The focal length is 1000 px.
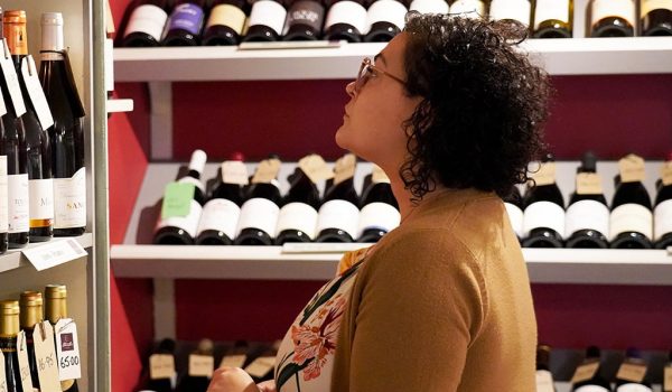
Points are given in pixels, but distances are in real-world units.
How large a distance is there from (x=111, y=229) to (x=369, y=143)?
4.47ft

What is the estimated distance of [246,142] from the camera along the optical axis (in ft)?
9.41

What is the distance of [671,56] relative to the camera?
231 centimetres

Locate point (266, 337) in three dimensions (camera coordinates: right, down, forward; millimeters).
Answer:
(-201, 407, 2865)

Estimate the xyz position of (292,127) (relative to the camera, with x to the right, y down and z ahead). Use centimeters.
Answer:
(-12, -20, 284)

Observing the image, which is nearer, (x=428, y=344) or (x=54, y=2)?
(x=428, y=344)

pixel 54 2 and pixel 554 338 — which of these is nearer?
pixel 54 2

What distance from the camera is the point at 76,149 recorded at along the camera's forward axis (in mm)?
1884

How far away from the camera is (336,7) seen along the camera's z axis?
2562 millimetres

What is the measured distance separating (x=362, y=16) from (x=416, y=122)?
1.29 metres

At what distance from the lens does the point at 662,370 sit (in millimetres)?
2656

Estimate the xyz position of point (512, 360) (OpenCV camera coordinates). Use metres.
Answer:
(0.22, 0.21, 1.25)

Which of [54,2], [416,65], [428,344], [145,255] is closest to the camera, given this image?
[428,344]

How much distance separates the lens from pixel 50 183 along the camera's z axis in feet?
5.55

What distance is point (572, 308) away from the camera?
9.00ft

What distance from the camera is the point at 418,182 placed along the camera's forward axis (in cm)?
131

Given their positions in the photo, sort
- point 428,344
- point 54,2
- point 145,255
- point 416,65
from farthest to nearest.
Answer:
point 145,255
point 54,2
point 416,65
point 428,344

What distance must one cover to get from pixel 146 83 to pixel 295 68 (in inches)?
22.8

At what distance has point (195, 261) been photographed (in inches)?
96.1

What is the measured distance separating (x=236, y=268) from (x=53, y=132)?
71cm

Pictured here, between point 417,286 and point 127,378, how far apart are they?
5.56 ft

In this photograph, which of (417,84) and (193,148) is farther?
(193,148)

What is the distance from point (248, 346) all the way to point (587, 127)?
111 centimetres
